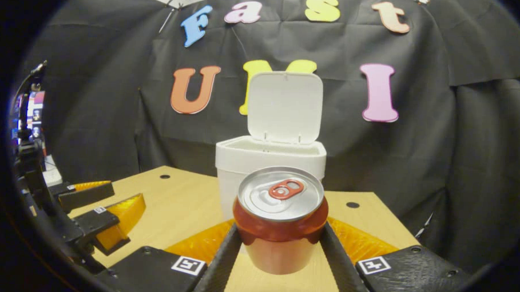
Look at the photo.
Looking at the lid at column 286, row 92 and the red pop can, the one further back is the lid.
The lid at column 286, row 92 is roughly 19 cm across.
